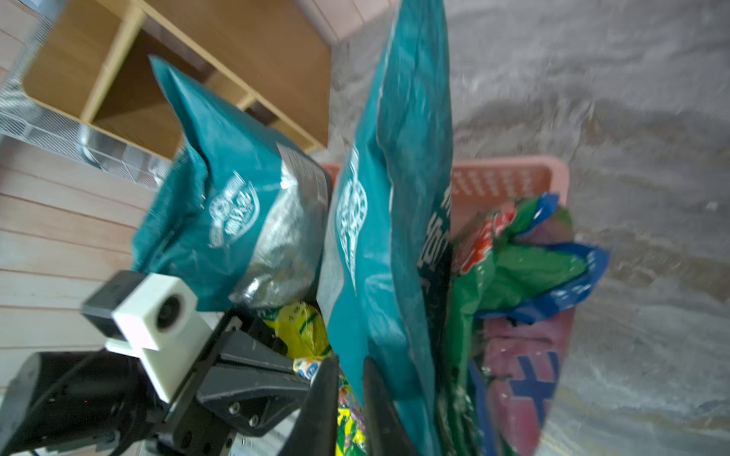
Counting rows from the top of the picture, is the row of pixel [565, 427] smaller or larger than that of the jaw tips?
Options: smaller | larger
larger
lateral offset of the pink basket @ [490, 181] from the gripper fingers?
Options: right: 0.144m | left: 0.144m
right: 0.144m
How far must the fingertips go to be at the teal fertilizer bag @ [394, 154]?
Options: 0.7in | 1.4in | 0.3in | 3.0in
3.0in
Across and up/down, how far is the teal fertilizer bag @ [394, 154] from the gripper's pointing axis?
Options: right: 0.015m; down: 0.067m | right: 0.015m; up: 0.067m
right: 0.015m; up: 0.067m
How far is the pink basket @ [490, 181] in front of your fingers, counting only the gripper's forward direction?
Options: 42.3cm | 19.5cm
19.5cm
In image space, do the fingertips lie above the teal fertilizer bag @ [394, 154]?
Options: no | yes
no
